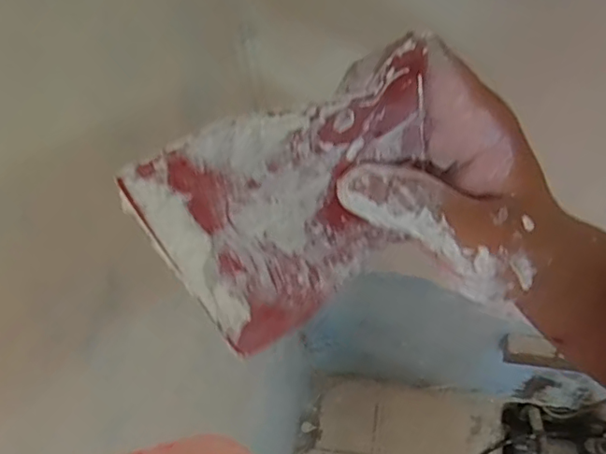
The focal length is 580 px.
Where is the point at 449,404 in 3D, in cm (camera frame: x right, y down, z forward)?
(37.9, 46.1, 149.5)

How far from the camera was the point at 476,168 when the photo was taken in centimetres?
22.2

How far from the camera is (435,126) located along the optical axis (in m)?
0.220

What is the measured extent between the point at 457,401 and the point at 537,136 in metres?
0.761

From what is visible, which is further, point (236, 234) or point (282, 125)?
point (236, 234)

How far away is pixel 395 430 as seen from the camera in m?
1.491

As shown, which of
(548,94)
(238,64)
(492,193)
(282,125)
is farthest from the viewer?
(548,94)

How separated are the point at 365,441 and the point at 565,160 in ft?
2.818

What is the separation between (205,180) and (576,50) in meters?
0.709

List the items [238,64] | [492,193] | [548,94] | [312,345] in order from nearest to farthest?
[492,193], [238,64], [548,94], [312,345]

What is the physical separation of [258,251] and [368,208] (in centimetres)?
4.3

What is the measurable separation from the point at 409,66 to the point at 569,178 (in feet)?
3.201

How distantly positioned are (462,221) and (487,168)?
2.4 cm

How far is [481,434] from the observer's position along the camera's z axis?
1510mm

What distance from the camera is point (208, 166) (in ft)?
0.570

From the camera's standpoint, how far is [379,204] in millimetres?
209

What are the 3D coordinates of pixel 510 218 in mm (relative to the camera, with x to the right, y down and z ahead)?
(78, -3, 218)

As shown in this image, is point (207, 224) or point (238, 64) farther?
point (238, 64)

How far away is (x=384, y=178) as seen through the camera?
0.686ft

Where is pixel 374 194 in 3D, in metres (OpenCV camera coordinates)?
(0.026, -0.012, 0.208)

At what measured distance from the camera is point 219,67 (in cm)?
67.3

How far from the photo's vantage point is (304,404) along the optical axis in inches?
59.27

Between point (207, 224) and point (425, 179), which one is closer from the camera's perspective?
point (207, 224)
